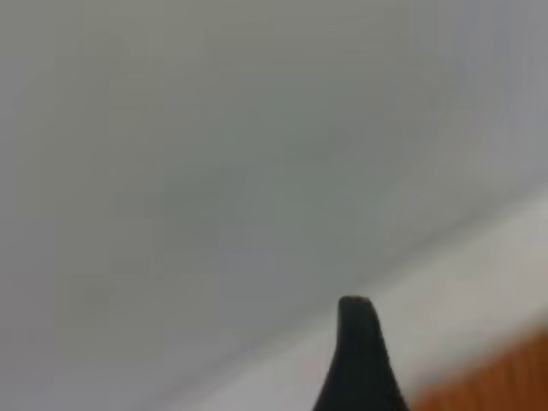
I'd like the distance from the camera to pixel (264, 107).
Roughly 39.3 centimetres
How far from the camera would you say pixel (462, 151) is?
Roughly 48.0 centimetres
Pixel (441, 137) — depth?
Roughly 46.2 centimetres
